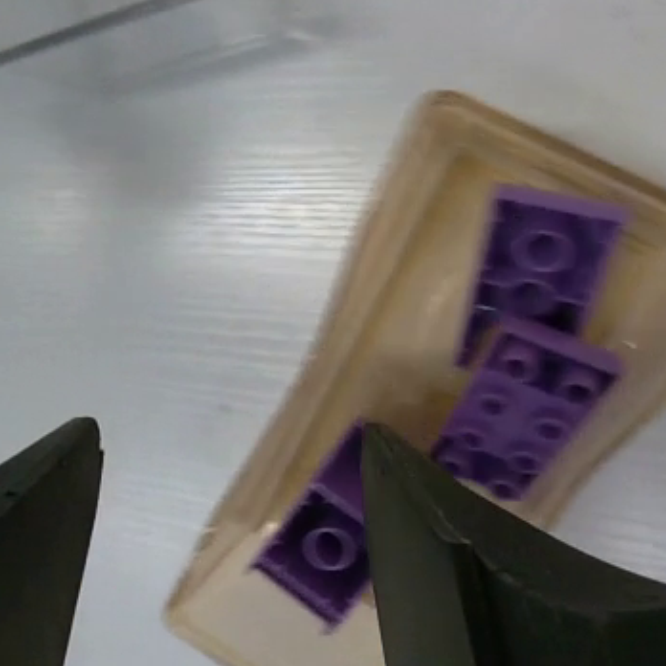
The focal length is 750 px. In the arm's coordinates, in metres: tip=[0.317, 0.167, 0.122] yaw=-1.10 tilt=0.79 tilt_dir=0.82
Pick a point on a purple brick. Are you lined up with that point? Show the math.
Purple brick: at (312, 557)
Going straight down, the gripper lands at: (346, 360)
Gap right in the image ≈ 0.002 m
Gap up in the image ≈ -0.048 m
Image right, in the arm's axes = (cos(yaw), sin(yaw)) = (cos(-1.10), sin(-1.10)) = (0.454, -0.891)
Image up, in the arm's axes = (-sin(yaw), cos(yaw)) = (0.891, 0.454)
Move = gap right × image right + gap up × image up = 0.002 × (0.454, -0.891) + (-0.048) × (0.891, 0.454) = (-0.042, -0.024) m
Target = tip + move = (0.317, 0.167) + (-0.042, -0.024) = (0.275, 0.143) m
Length of the move = √((-0.042)² + (-0.024)²) = 0.048 m
Lined up (within 0.02 m)? 0.048 ≥ 0.02, so no
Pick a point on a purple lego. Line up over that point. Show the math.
Purple lego: at (552, 242)
Going straight down, the gripper lands at: (346, 360)
Gap right in the image ≈ 0.060 m
Gap up in the image ≈ 0.039 m
Image right, in the arm's axes = (cos(yaw), sin(yaw)) = (cos(-1.10), sin(-1.10)) = (0.454, -0.891)
Image up, in the arm's axes = (-sin(yaw), cos(yaw)) = (0.891, 0.454)
Move = gap right × image right + gap up × image up = 0.060 × (0.454, -0.891) + 0.039 × (0.891, 0.454) = (0.062, -0.036) m
Target = tip + move = (0.317, 0.167) + (0.062, -0.036) = (0.379, 0.131) m
Length of the move = √(0.062² + (-0.036)²) = 0.072 m
Already lined up (within 0.02 m)? 0.072 ≥ 0.02, so no
